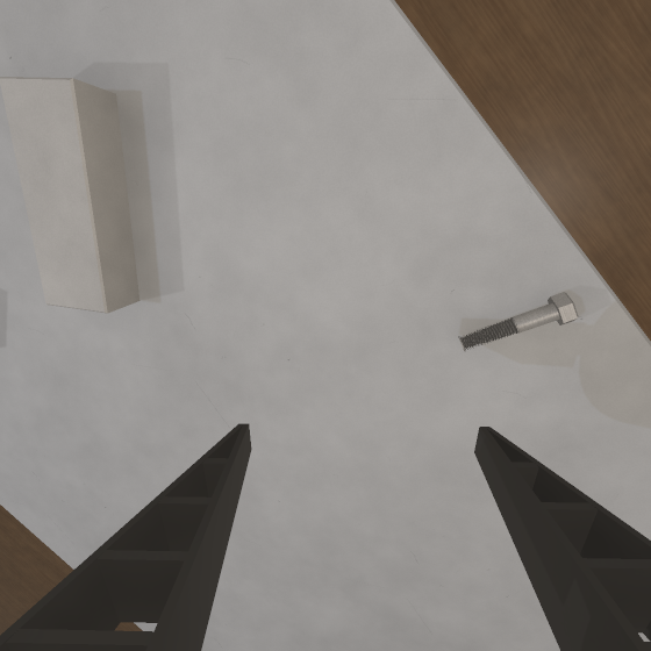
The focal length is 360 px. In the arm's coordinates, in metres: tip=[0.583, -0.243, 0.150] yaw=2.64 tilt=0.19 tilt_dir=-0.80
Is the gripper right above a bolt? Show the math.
Bolt: at (526, 321)
Going straight down, the gripper lands at: (383, 314)
Gap right in the image ≈ 0.078 m
Gap up in the image ≈ 0.005 m
Image right, in the arm's axes = (cos(yaw), sin(yaw)) = (cos(2.64), sin(2.64)) = (-0.877, 0.481)
Image up, in the arm's axes = (-sin(yaw), cos(yaw)) = (-0.481, -0.877)
Move = gap right · image right + gap up · image up = 0.078 · (-0.877, 0.481) + 0.005 · (-0.481, -0.877) = (-0.071, 0.033) m
Target = tip + move = (0.583, -0.243) + (-0.071, 0.033) = (0.512, -0.210) m
Distance to move = √((-0.071)² + 0.033²) = 0.078 m
Lined up (within 0.02 m)? 0.078 ≥ 0.02, so no
